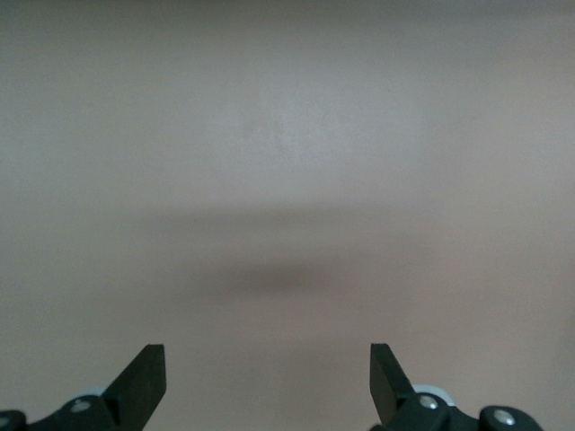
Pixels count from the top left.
> At what distance from the camera does the spot at pixel 505,83 appear (cm)? Use a full sentence.
The depth of the spot at pixel 505,83 is 45.0 cm.
> What distance separates the spot at pixel 550,323 from the camera (cm)? Use a full sentence.
From where the picture was taken, the spot at pixel 550,323 is about 53.3 cm away.
> Tell me the distance between the spot at pixel 505,83 and the spot at pixel 550,323. In cm, please. Use a full sentence.
The real-world distance between the spot at pixel 505,83 and the spot at pixel 550,323 is approximately 36.9 cm.
